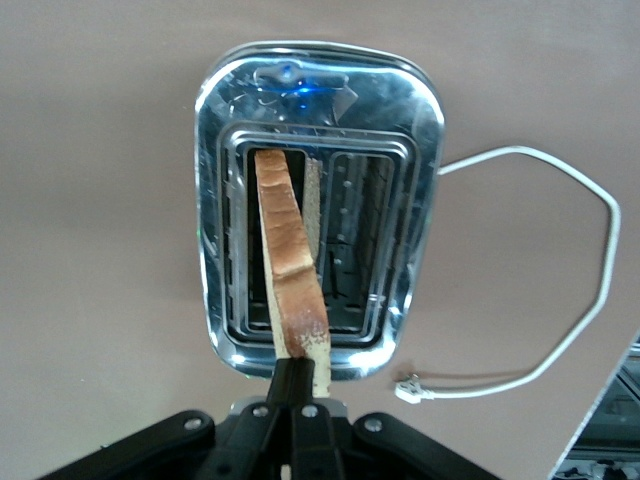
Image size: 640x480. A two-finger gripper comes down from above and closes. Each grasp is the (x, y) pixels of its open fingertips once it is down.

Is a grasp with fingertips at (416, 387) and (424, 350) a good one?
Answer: No

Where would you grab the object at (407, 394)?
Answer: [[407, 403], [421, 373]]

